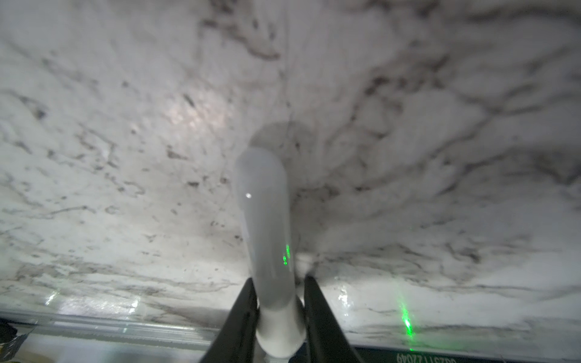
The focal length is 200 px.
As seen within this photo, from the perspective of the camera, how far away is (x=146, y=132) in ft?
0.161

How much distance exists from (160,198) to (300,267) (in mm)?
59

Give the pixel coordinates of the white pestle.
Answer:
[267, 220]

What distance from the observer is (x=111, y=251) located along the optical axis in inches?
3.55

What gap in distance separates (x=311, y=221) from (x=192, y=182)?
0.125 feet

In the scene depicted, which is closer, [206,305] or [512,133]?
[512,133]

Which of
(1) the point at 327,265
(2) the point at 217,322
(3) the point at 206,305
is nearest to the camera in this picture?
(1) the point at 327,265

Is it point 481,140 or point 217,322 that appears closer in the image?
point 481,140

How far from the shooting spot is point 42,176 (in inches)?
2.45

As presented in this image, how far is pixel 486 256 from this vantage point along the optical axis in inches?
2.81

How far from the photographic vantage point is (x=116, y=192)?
64 mm

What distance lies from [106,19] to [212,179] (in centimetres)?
3.6

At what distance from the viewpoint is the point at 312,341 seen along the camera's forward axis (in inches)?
2.74

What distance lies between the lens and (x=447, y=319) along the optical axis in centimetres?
11.2

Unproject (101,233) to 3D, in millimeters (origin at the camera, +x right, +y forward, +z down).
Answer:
(-72, 82, 23)

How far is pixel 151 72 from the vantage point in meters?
0.040

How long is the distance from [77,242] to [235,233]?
0.239 feet

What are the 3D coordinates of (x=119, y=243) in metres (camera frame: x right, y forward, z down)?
(-0.068, 0.085, 0.027)
